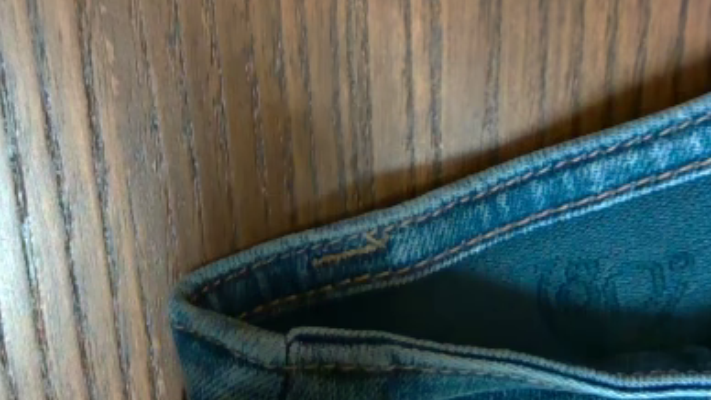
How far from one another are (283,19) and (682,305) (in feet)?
0.250

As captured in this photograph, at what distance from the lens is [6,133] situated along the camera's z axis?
77mm

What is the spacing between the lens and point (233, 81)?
0.270 feet

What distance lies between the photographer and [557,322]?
0.318 ft

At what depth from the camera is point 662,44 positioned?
0.095 metres

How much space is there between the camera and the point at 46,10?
75mm

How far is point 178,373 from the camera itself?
92 mm

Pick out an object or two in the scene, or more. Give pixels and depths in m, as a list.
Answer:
- waistband (453, 221): 0.090 m

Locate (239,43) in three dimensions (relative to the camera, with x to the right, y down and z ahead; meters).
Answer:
(-0.016, -0.021, 0.081)

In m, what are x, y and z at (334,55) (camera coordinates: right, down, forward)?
(-0.003, -0.020, 0.085)

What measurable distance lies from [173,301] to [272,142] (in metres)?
0.028

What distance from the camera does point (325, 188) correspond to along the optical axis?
0.292 ft

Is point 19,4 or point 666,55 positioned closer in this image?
point 19,4

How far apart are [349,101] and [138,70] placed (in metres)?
0.030

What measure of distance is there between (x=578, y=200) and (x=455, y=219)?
19 millimetres

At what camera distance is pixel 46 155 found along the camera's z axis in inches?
3.10
